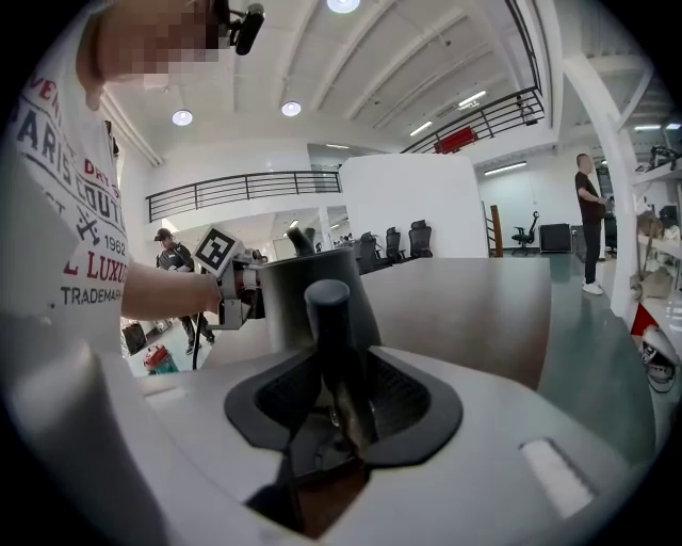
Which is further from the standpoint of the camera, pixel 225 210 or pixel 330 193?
pixel 330 193

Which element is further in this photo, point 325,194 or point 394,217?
point 325,194

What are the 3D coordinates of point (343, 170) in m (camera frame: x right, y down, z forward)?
(-0.014, -2.928, 4.301)

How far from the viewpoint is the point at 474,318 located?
24.9cm

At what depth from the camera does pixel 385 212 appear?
11.278 feet

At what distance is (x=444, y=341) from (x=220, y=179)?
5140 mm

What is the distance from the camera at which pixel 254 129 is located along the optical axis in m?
3.466

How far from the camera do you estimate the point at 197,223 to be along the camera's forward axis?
302.8cm

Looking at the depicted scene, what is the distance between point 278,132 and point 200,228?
3.558 metres

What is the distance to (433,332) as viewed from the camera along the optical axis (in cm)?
25.1

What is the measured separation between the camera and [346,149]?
5211 millimetres

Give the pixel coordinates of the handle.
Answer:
(328, 326)

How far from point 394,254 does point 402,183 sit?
1.436 m

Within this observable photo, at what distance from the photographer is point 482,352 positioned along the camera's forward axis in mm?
166

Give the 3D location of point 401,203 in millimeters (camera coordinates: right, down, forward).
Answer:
(1147, -1340, 3012)

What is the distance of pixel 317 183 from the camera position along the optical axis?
467.5cm

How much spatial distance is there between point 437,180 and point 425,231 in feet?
2.978

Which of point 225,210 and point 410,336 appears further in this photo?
point 225,210
